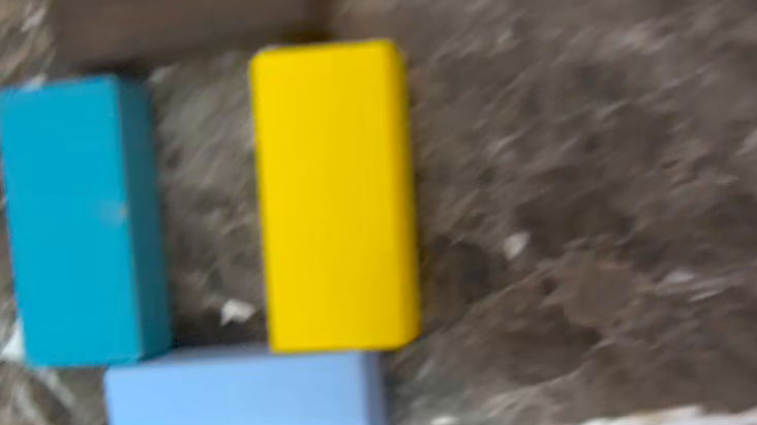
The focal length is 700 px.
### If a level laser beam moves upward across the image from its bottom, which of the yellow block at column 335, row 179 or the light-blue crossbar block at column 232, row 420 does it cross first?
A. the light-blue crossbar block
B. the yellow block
A. the light-blue crossbar block

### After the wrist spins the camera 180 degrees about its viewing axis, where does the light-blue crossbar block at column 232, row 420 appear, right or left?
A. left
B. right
B. right

